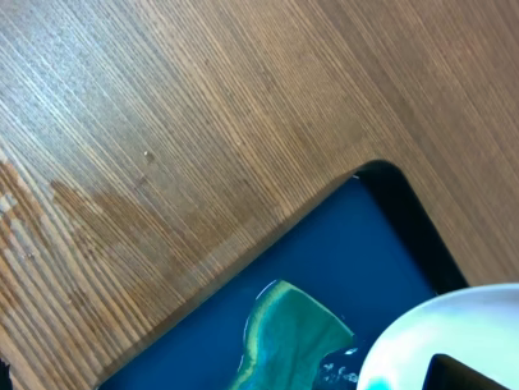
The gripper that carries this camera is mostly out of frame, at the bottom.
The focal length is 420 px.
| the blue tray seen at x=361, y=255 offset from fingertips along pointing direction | 0.214 m |
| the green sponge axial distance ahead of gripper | 0.156 m |
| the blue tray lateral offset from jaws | right 0.113 m |
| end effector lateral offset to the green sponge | right 0.054 m |
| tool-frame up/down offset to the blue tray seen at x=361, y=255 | down 0.088 m |
